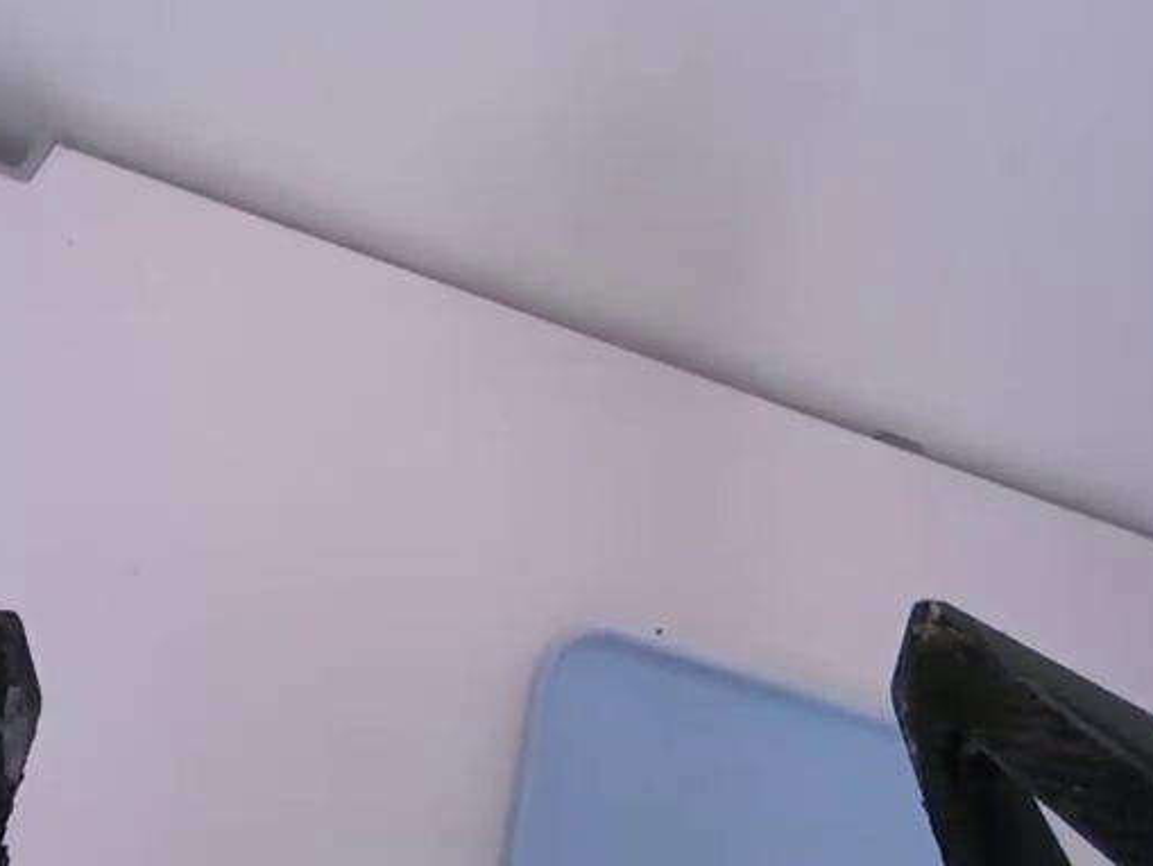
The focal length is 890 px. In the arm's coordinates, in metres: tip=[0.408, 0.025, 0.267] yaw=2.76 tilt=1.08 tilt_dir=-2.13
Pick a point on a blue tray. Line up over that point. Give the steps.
Blue tray: at (710, 756)
Where the gripper would land: (229, 859)
Error right in the image ≈ 0.214 m
Error up in the image ≈ 0.045 m
Image right, in the arm's axes = (cos(yaw), sin(yaw)) = (cos(2.76), sin(2.76)) = (-0.928, 0.372)
Image up, in the arm's axes = (-sin(yaw), cos(yaw)) = (-0.372, -0.928)
Move = error right * image right + error up * image up = 0.214 * (-0.928, 0.372) + 0.045 * (-0.372, -0.928) = (-0.215, 0.038) m
Goal = tip + move = (0.408, 0.025) + (-0.215, 0.038) = (0.193, 0.063) m
Length of the move = sqrt((-0.215)^2 + 0.038^2) = 0.218 m
Lined up already (within 0.02 m)? 0.218 >= 0.02, so no
